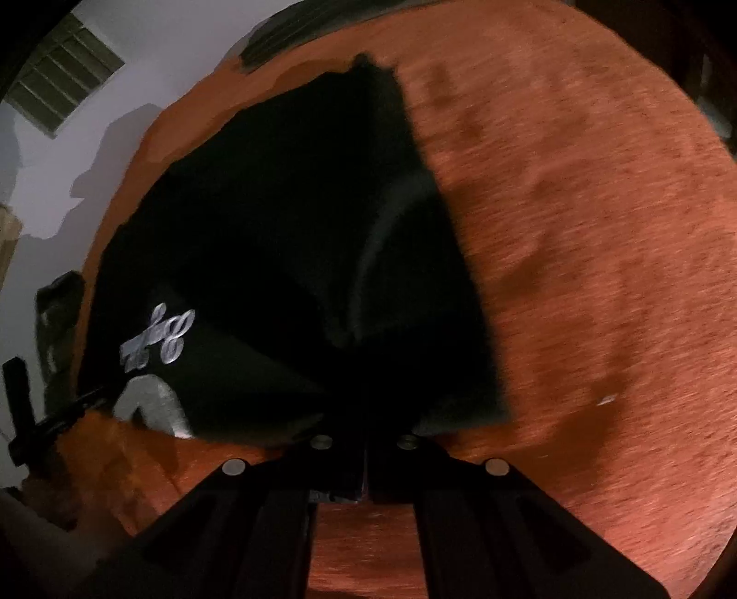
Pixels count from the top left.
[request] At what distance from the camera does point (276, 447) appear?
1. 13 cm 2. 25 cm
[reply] 1
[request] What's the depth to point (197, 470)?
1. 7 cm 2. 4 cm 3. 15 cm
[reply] 3
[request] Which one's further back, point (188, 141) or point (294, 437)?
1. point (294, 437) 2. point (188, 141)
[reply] 2
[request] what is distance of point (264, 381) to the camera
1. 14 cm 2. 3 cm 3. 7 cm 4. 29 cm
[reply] 1
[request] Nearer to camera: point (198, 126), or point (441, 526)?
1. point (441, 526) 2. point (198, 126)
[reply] 1
